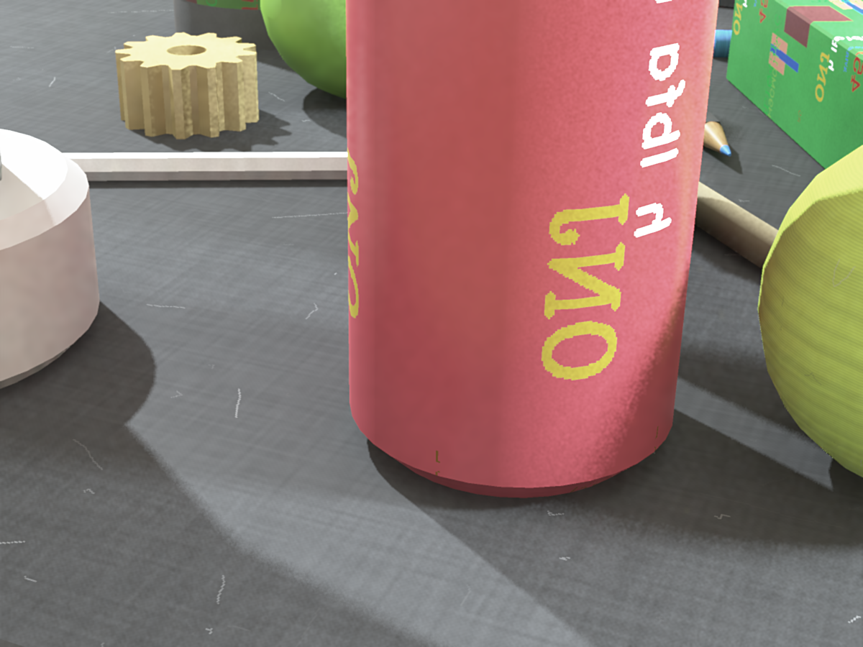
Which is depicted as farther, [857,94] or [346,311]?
[857,94]

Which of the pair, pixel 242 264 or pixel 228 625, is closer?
pixel 228 625

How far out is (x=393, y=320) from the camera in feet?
0.771

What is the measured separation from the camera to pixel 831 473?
0.841ft

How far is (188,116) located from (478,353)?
0.719ft

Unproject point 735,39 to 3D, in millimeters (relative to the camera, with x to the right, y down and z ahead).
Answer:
(105, -98, 478)

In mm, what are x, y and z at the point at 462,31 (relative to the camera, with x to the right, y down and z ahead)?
(5, -44, 207)

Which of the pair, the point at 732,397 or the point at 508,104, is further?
the point at 732,397

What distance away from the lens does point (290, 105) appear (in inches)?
17.86

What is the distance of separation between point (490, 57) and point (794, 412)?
87mm

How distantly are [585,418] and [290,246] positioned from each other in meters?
0.133

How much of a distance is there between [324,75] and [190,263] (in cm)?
12.0

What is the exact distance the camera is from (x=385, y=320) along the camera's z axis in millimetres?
237

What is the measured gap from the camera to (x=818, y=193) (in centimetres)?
23.9

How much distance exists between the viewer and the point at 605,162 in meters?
0.215

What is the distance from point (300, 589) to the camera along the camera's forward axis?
0.222 m

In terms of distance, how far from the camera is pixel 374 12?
21.6 cm

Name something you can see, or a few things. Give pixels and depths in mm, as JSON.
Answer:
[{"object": "gear", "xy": [188, 85], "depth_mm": 417}]
